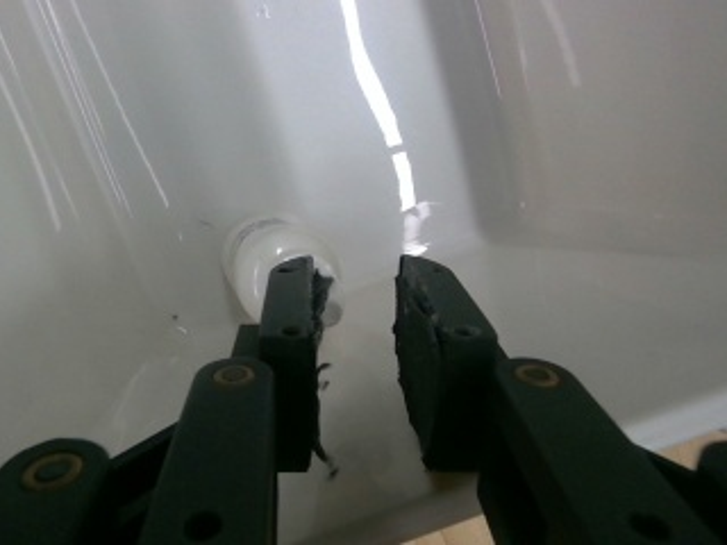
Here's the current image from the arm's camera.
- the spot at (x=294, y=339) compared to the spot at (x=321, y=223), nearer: The spot at (x=294, y=339)
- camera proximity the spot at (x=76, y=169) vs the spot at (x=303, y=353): The spot at (x=303, y=353)
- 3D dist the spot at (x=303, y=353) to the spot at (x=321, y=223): 11.9 centimetres
